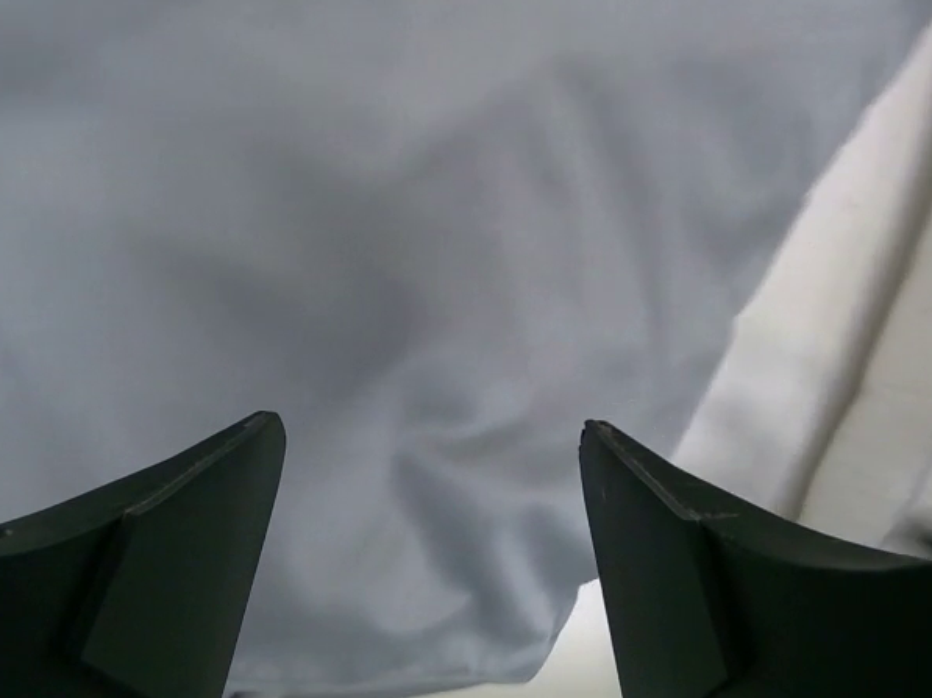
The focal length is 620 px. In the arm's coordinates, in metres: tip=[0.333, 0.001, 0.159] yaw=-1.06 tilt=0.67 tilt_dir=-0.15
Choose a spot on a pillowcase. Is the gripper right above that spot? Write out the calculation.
Pillowcase: at (344, 261)
Going straight down, the gripper lands at: (301, 295)
Offset right in the image ≈ 0.019 m
Offset up in the image ≈ 0.013 m
Image right, in the arm's axes = (cos(yaw), sin(yaw)) = (cos(-1.06), sin(-1.06)) = (0.489, -0.872)
Image up, in the arm's axes = (-sin(yaw), cos(yaw)) = (0.872, 0.489)
Move = offset right × image right + offset up × image up = 0.019 × (0.489, -0.872) + 0.013 × (0.872, 0.489) = (0.021, -0.010) m
Target = tip + move = (0.333, 0.001) + (0.021, -0.010) = (0.354, -0.009) m
Length of the move = √(0.021² + (-0.010)²) = 0.023 m
Lined up (within 0.02 m)? 0.023 ≥ 0.02, so no
